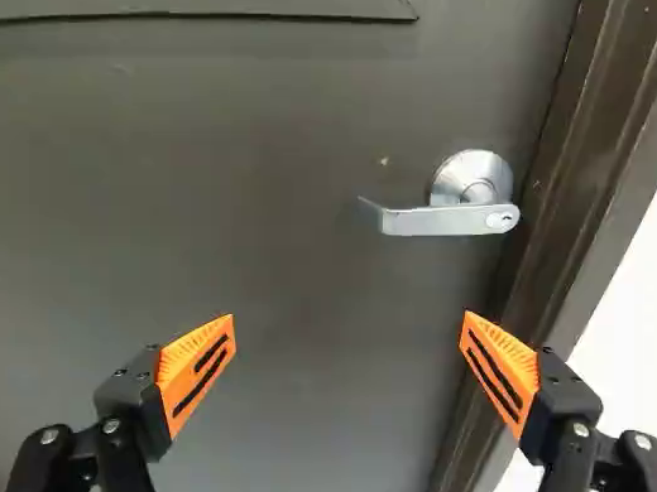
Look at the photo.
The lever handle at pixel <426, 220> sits 10 inches from the camera.
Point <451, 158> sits 12 inches from the camera.
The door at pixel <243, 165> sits 12 inches from the camera.
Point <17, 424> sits 19 inches from the camera.
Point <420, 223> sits 10 inches from the camera.
